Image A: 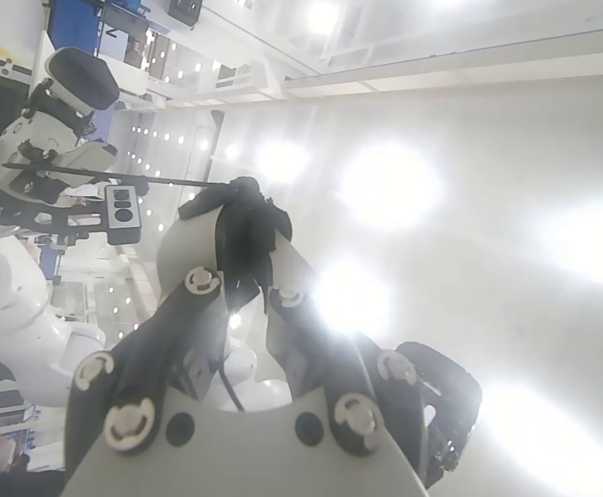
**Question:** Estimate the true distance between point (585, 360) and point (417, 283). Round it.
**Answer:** 3 ft.

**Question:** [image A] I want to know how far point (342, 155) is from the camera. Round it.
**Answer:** 10 ft.

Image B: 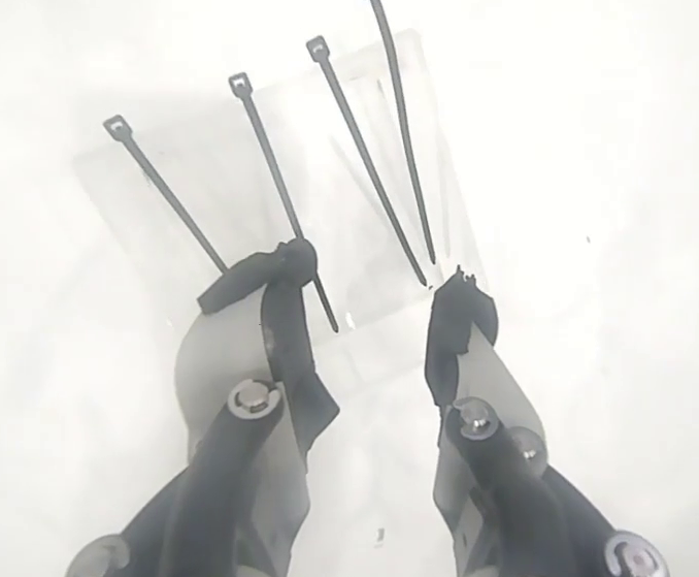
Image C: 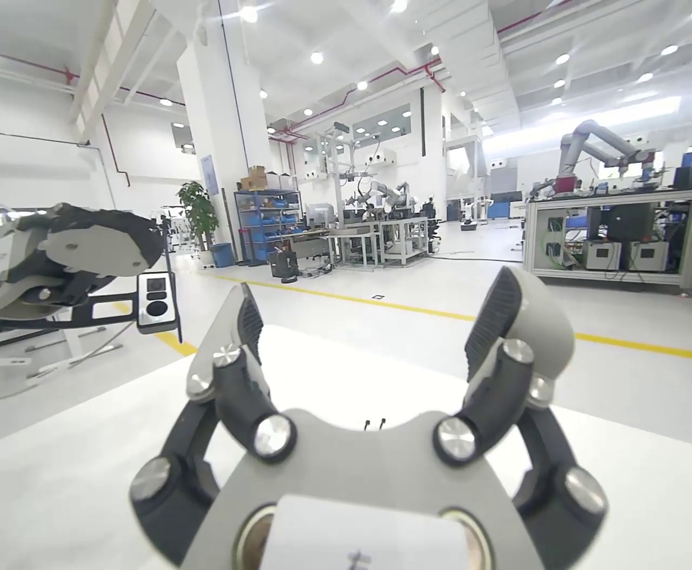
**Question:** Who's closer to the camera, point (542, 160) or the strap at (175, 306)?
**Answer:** The strap at (175, 306).

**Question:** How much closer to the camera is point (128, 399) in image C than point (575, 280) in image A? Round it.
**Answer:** 5 ft.

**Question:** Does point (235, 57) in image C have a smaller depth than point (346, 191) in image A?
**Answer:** Nope.

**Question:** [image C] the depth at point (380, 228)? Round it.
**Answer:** 14 ft.

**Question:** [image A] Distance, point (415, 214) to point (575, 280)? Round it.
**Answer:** 3 ft.

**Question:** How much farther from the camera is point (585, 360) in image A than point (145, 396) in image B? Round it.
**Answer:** 5 ft.

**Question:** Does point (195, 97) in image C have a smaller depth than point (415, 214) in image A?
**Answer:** Nope.

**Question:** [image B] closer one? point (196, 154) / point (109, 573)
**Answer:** Point (109, 573).

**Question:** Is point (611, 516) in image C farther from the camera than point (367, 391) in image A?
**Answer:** Yep.

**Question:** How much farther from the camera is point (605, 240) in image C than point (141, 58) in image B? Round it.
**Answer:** 7 ft.

